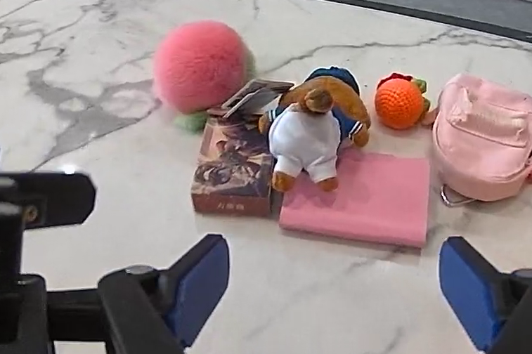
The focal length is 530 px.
How wide does the orange plush fruit at <399, 96> measure? Measure in cm. 4.6 cm
Could you estimate how far the pink pouch at <488, 128> is from the camera? Measure in cm. 41.6 cm
What's the camera depth reading for the pink book at <379, 204>? Measure in cm. 38.4 cm
distance from camera to the orange plush fruit at <399, 96>? Measure in cm. 44.9 cm
